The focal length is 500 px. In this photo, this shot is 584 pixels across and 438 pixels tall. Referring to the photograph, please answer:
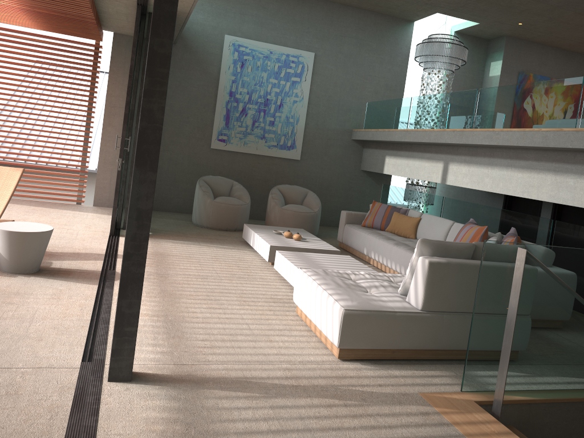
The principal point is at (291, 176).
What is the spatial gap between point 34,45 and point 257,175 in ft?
14.2

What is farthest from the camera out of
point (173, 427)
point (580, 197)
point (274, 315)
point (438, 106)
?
point (438, 106)

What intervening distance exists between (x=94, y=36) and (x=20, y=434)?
277 inches

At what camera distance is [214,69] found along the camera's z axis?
9.05 meters

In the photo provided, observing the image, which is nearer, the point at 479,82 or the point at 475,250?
the point at 475,250

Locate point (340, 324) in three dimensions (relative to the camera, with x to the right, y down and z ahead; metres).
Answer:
(0.32, 0.98, 3.35)

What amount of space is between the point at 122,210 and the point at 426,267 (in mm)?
6230

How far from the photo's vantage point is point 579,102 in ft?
17.1

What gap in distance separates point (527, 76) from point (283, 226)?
246 inches

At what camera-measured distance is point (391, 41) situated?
396 inches

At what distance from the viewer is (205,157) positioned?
30.0 ft

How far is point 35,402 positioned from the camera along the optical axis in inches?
96.4

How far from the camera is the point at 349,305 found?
3417mm

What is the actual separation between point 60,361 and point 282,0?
7809mm

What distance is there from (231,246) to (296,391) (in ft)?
13.0

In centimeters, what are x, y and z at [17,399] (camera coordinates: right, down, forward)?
(-134, 109, 246)

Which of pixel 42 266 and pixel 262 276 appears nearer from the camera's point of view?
pixel 42 266

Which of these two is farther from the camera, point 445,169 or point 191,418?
point 445,169

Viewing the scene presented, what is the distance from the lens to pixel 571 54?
1078 centimetres

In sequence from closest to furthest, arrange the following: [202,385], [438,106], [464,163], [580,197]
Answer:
[202,385] → [580,197] → [464,163] → [438,106]

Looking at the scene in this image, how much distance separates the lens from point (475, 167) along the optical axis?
6754 mm

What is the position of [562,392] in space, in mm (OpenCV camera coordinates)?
(1825, 1456, 3406)

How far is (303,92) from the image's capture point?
9561mm
